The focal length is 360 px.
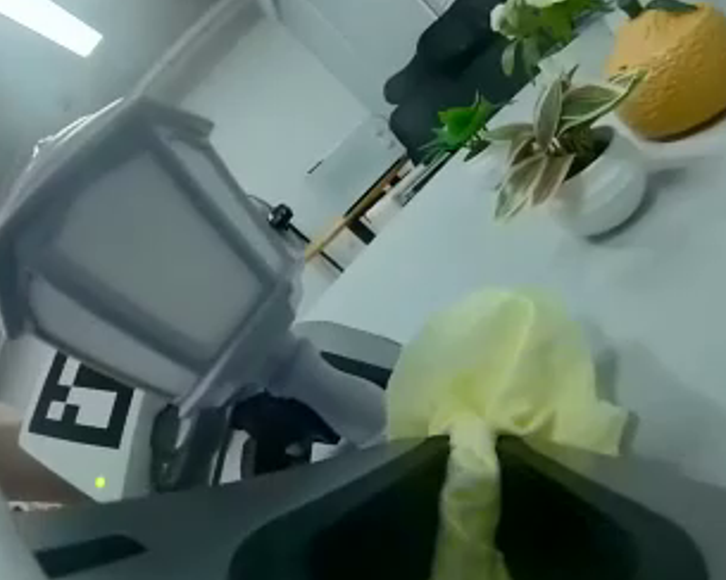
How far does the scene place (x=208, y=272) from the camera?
8.5 cm

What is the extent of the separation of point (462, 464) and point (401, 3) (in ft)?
5.782

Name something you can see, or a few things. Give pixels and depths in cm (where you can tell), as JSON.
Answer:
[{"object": "white pot", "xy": [577, 153], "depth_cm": 14.1}, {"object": "yellow cloth", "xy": [501, 367]}]

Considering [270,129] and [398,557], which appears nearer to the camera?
[398,557]

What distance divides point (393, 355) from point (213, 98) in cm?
398.7

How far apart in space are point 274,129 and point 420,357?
12.430ft

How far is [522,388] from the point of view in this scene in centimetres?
10.3

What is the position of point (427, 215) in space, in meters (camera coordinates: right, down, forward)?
(0.089, -0.107, 0.499)

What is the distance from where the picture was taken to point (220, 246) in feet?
0.284

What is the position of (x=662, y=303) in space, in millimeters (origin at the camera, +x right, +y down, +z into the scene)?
(118, 8, 111)

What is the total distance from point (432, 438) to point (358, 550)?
1.68 inches

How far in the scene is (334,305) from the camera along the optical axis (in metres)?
0.567

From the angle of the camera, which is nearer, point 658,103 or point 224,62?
point 658,103

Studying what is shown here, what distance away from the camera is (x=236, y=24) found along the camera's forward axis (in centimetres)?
311.3

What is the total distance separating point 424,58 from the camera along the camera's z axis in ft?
3.207

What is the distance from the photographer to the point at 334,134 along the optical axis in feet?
11.335

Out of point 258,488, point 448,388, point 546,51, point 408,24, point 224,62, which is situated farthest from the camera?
point 224,62

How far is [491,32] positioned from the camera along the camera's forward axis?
803 millimetres
